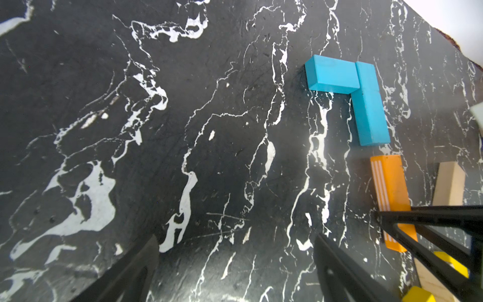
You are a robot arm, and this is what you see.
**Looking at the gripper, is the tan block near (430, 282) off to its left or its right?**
The tan block near (430, 282)? right.

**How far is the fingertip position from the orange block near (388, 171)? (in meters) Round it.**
Something like 0.16 m.

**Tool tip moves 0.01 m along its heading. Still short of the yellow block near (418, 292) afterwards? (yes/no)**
yes

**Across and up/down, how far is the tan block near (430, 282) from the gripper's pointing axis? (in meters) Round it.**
Shift 0.20 m right and 0.11 m down.

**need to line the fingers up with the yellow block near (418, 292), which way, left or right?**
It's right for the yellow block near (418, 292).

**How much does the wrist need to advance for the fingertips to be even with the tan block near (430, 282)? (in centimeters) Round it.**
Around 3 cm to go.

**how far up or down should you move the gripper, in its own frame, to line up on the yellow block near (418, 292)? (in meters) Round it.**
It's 0.11 m down in the gripper's frame.

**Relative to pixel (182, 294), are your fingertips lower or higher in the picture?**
In the picture, the fingertips appear higher than pixel (182, 294).

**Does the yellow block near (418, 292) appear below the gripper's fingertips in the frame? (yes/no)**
Yes.

